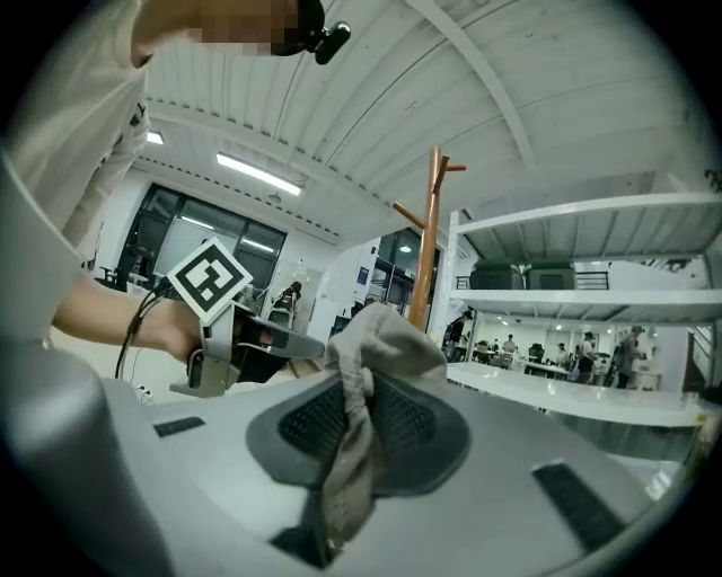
**Depth reading at the coat rack seen at x=426, y=241? No need to be exact. Spell it out.**
one foot

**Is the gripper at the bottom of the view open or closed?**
It is closed on a piece of beige-grey cloth.

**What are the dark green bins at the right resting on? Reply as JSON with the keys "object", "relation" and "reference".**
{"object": "dark green bins", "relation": "on", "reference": "white shelf"}

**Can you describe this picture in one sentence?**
A fisheye view of a bright indoor workspace shows a beige-grey cloth in front of the camera, a person's arm with a device carrying a black-and-white square marker, a wooden stand with pegs, white shelves, and people in the background.

